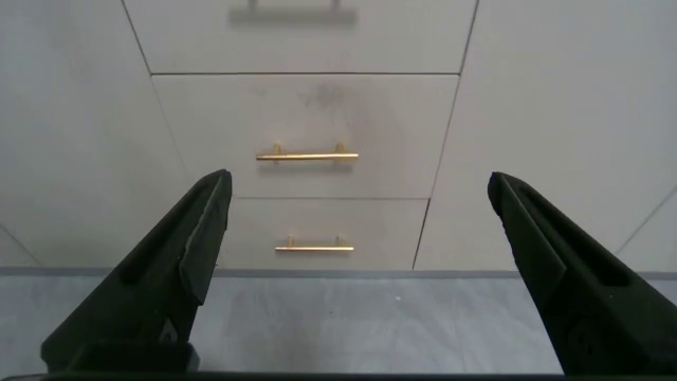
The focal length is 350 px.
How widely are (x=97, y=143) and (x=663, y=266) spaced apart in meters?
1.151

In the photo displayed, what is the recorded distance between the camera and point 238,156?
54.3 centimetres

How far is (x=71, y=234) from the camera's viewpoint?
2.255ft

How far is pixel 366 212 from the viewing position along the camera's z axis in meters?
0.628

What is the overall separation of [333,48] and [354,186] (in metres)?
0.237

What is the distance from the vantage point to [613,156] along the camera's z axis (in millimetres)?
533

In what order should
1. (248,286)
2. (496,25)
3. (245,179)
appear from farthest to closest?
(248,286) > (245,179) > (496,25)

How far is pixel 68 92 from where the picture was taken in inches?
18.50

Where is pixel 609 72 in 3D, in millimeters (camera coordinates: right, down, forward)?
(353, -152, 440)

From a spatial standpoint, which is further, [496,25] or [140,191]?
[140,191]

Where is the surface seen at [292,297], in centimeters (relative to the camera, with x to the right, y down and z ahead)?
(-9.7, 23.9, 76.5)

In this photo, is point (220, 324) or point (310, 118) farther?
point (220, 324)

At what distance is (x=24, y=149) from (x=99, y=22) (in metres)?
0.282

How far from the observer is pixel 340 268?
2.527 feet

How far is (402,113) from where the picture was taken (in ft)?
1.585

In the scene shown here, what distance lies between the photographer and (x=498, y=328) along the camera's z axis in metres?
0.701

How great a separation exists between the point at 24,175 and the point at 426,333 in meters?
0.785

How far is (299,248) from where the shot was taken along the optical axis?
68.8 centimetres

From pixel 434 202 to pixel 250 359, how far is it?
46.8cm

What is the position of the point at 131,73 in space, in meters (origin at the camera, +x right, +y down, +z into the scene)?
(-0.268, -0.153, 0.450)

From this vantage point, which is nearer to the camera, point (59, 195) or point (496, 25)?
point (496, 25)

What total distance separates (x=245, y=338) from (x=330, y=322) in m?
0.177

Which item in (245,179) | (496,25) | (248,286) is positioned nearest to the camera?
(496,25)
